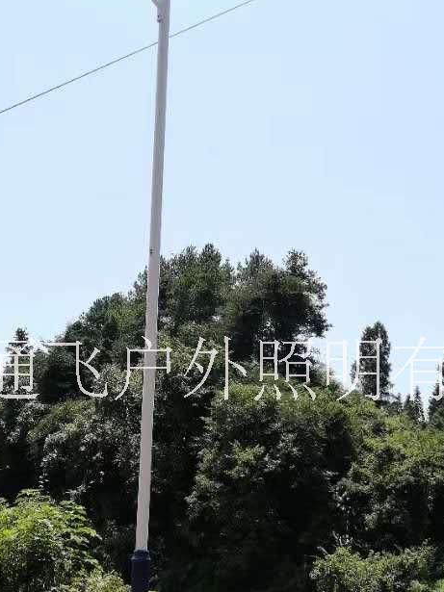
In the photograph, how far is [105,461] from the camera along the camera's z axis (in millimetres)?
27360

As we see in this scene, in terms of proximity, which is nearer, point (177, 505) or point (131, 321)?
point (177, 505)

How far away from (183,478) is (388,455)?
6135 millimetres

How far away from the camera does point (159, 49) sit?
6877mm

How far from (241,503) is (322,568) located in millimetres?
3007

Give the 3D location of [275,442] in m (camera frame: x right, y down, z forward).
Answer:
(1.50, 4.10, 24.94)

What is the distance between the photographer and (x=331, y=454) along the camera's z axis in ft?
84.8

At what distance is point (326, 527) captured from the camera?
24414 millimetres

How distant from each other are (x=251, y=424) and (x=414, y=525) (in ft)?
17.1

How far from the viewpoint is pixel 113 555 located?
25220 millimetres

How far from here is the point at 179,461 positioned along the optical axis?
26.7 meters

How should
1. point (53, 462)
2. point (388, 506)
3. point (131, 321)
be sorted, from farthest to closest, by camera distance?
point (131, 321), point (53, 462), point (388, 506)

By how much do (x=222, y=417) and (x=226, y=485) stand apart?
2028 millimetres

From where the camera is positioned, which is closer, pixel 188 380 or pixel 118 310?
pixel 188 380

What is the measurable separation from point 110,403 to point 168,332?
18.1 feet

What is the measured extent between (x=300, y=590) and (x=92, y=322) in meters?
17.4

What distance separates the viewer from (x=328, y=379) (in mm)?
30266

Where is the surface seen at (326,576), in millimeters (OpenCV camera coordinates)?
(2641, 7126, 22477)

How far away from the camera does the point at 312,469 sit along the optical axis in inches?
974

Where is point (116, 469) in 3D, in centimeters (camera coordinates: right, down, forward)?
(-322, 530, 2719)

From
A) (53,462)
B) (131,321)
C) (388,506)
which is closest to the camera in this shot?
(388,506)

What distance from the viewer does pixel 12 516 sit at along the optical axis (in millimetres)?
10078
